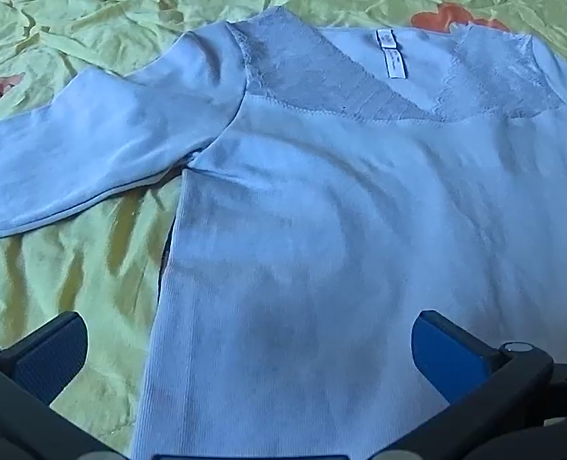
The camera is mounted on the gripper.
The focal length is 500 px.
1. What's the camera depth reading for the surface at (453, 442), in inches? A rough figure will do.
3 inches
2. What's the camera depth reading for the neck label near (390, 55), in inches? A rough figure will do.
14 inches
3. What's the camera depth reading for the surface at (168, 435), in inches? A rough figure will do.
7 inches
